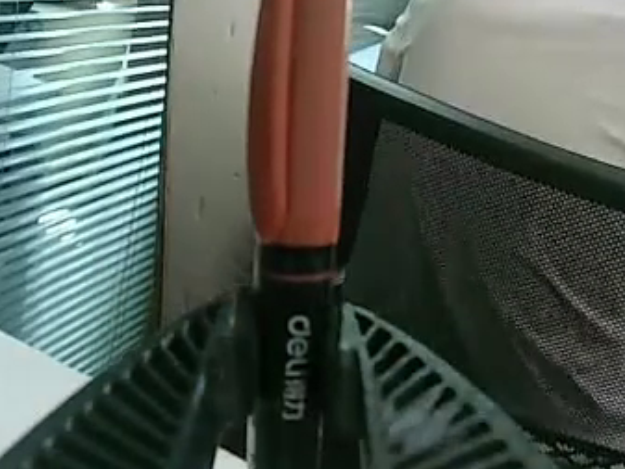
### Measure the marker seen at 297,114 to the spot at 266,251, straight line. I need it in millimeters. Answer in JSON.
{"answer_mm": 23}

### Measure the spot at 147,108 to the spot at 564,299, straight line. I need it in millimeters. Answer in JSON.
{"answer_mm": 759}

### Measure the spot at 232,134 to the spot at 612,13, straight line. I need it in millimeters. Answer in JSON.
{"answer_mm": 647}

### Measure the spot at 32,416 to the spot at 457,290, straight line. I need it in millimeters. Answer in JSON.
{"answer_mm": 394}

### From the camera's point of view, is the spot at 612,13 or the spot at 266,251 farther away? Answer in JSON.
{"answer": "spot at 612,13"}

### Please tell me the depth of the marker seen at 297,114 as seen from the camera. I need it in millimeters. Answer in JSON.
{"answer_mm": 122}

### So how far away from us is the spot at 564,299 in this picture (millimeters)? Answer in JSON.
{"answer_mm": 718}

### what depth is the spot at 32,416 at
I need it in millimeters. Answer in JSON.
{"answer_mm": 549}

